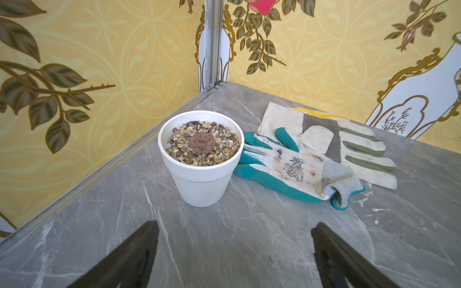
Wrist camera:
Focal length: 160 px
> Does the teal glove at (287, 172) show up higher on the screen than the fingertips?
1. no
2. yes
2. yes
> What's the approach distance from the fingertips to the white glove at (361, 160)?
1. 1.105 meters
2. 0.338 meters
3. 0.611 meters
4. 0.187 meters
4. 0.187 meters
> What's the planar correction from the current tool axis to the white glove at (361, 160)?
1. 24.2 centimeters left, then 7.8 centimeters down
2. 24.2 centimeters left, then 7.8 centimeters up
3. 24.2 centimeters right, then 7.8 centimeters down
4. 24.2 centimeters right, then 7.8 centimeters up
3. 24.2 centimeters right, then 7.8 centimeters down
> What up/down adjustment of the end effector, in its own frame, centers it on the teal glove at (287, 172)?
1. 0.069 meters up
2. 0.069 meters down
2. 0.069 meters down
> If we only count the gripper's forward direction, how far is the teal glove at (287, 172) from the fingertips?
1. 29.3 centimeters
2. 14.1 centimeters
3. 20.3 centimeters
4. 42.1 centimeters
2. 14.1 centimeters
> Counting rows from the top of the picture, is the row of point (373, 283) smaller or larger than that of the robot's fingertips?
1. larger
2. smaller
1. larger
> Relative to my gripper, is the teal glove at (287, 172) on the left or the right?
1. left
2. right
2. right
